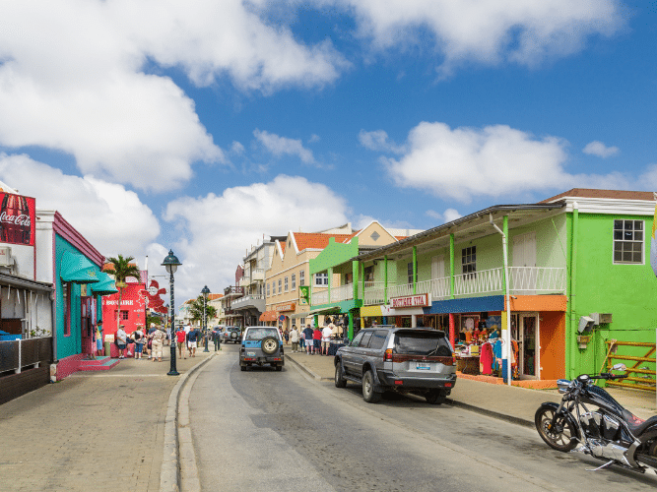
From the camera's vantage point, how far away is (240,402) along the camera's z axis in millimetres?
13310

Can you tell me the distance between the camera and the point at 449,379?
13071 mm

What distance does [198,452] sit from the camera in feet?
27.1

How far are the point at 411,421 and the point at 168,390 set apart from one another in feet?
22.3

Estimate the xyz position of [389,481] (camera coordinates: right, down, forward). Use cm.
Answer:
(69, 265, 669)

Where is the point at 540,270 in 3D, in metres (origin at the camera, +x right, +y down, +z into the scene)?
(6.48, 0.74, 18.25)

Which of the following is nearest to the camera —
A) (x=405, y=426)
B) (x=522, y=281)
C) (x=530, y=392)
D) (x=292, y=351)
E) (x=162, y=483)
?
(x=162, y=483)

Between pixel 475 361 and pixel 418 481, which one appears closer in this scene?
pixel 418 481

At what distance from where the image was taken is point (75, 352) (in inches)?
815

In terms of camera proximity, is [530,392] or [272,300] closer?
[530,392]

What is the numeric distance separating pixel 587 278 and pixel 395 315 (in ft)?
31.8

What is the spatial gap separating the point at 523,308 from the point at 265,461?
1104 centimetres

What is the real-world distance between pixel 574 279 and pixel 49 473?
1473 centimetres

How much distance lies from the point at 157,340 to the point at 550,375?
647 inches

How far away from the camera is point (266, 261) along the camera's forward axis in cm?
7225

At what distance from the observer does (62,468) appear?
685 centimetres

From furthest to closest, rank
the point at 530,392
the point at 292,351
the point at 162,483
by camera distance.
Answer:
the point at 292,351 → the point at 530,392 → the point at 162,483

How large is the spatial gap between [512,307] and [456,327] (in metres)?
6.85

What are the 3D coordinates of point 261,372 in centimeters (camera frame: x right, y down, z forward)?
(-247, 467, 2187)

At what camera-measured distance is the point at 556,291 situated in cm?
1748

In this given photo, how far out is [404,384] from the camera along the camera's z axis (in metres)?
12.9

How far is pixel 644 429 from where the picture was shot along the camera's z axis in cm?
693
